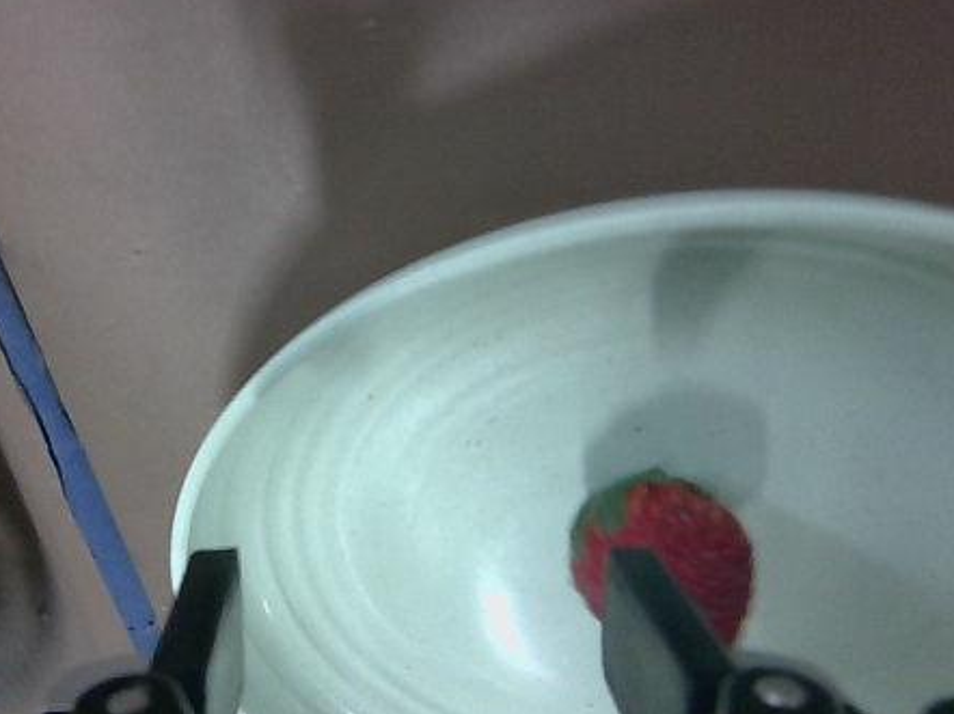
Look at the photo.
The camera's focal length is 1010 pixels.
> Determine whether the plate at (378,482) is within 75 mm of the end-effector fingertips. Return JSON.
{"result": true}
